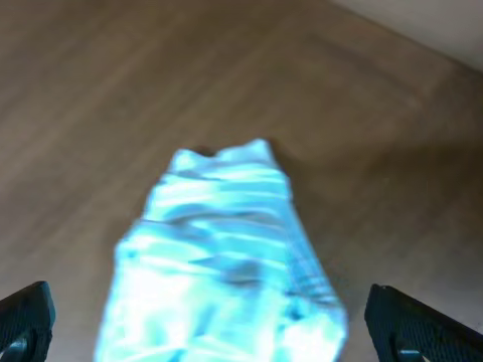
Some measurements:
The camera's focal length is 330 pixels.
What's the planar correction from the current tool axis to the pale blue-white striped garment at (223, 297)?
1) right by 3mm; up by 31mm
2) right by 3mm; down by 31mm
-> 2
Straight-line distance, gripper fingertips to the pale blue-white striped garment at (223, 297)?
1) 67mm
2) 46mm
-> 2
